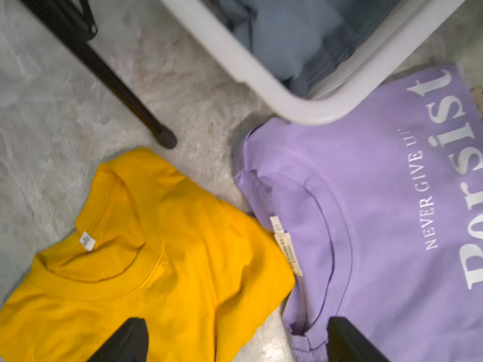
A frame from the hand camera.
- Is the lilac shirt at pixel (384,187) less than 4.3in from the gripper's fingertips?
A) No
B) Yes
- A
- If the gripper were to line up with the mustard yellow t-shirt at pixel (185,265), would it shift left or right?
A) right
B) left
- B
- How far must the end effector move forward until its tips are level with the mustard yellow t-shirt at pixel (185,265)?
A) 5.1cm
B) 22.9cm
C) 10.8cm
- C
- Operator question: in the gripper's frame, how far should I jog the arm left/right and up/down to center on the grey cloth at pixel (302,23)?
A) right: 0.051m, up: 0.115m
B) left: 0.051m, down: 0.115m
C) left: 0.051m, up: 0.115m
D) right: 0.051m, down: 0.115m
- A
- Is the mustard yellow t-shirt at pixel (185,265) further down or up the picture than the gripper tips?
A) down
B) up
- B
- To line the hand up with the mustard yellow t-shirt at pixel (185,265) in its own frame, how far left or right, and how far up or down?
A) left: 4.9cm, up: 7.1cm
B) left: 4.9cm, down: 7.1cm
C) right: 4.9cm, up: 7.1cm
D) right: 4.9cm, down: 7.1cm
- B
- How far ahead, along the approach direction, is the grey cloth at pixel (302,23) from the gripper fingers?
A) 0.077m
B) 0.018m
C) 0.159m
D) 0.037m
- C
